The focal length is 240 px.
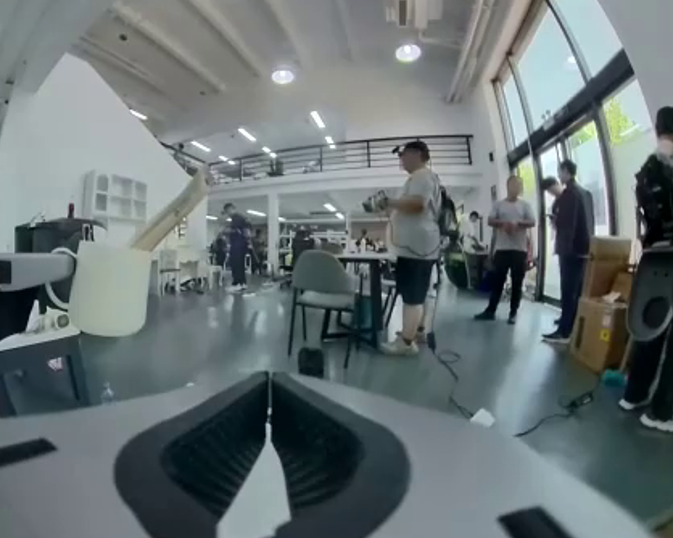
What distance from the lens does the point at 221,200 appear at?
638.5cm

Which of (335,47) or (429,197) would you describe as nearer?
(429,197)

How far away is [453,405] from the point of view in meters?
1.257

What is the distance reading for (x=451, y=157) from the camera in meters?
5.820

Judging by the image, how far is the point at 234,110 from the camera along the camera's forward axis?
631.0 cm

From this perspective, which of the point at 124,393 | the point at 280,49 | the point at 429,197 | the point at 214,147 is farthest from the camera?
the point at 214,147

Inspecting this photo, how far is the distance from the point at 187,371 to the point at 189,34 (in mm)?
7422

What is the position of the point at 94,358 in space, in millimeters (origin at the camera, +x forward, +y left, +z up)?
(1099, 1611, -670)

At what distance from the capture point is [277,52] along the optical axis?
16.767 feet

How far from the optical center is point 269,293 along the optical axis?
4.045 metres

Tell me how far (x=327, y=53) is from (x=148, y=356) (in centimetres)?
768.3

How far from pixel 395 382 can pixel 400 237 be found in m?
1.010

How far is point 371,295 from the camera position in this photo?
2.103 meters

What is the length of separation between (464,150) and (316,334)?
20.110 feet

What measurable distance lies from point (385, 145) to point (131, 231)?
20.170ft

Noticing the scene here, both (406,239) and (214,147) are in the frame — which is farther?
(214,147)

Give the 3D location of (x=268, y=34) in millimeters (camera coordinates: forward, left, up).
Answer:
(4459, 1390, 5990)

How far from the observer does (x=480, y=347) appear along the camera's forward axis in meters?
2.098

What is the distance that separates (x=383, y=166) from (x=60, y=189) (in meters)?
6.451

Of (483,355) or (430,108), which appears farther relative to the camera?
(430,108)

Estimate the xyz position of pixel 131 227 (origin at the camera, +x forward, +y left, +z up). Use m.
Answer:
(2.840, 3.121, 0.614)

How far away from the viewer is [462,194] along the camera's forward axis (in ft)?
21.455

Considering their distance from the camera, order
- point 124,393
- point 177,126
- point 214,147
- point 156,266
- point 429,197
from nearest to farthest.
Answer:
1. point 124,393
2. point 429,197
3. point 156,266
4. point 177,126
5. point 214,147
